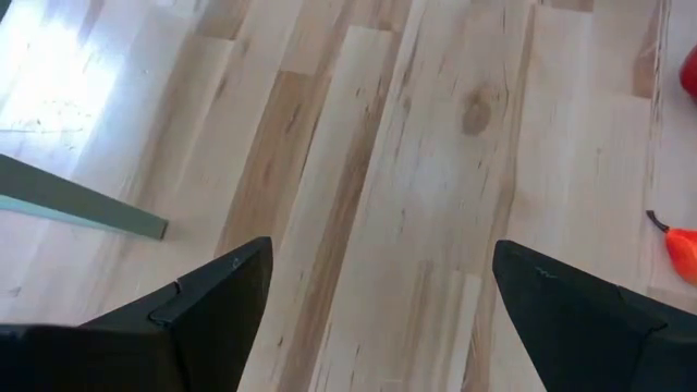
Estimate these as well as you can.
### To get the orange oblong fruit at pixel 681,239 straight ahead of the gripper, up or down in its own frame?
Down.

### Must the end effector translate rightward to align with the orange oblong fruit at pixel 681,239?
Yes.

